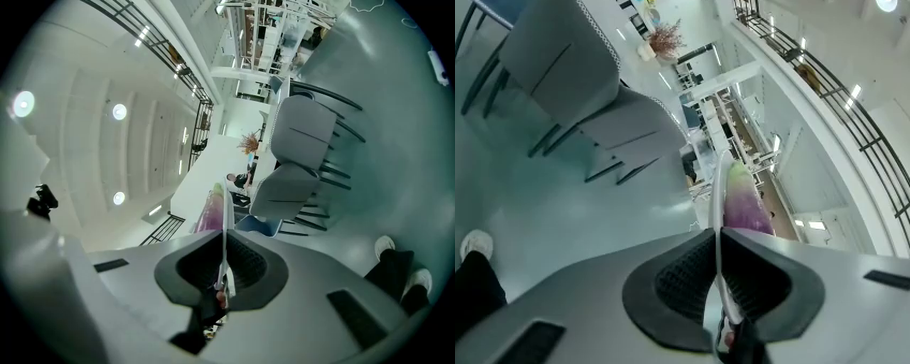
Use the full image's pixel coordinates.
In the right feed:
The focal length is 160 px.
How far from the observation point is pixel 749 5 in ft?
10.183

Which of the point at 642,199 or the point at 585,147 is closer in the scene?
the point at 585,147

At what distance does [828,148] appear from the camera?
1975mm

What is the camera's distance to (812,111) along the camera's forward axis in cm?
215.5

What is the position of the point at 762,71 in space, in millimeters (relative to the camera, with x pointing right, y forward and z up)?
(1818, 2925, 2576)

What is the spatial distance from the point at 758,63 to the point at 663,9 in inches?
152.12

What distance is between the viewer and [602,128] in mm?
664

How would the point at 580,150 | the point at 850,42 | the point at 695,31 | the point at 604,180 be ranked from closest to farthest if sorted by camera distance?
the point at 580,150, the point at 604,180, the point at 850,42, the point at 695,31

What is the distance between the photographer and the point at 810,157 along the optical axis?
2988 mm

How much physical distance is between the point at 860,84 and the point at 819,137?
3.782 meters

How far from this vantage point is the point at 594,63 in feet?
1.160

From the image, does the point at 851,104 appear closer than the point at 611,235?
No

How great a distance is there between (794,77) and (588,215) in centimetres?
386.0

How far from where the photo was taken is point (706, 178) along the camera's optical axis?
9.809ft

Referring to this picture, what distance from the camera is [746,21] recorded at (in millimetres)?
3480

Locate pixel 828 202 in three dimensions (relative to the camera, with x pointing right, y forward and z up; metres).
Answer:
(3.451, 2.998, -0.662)

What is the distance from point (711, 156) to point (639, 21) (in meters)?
2.854
